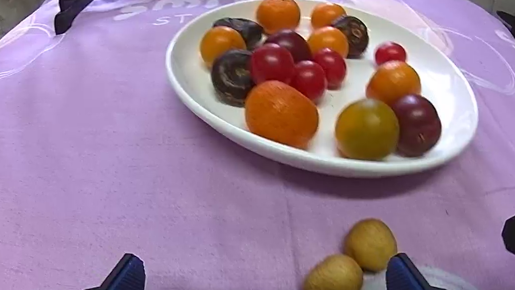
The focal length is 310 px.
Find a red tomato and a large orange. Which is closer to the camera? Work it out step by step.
Red tomato: pixel (331, 61), depth ≈ 22.4 cm
Large orange: pixel (281, 113), depth ≈ 16.5 cm
Depths: 16.5 < 22.4
Answer: large orange
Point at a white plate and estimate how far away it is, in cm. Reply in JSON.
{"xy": [445, 86], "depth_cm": 24.0}
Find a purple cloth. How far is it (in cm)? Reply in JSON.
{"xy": [63, 158], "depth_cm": 18.3}
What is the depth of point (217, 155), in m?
0.20
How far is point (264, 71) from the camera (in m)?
0.19
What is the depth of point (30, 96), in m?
0.22
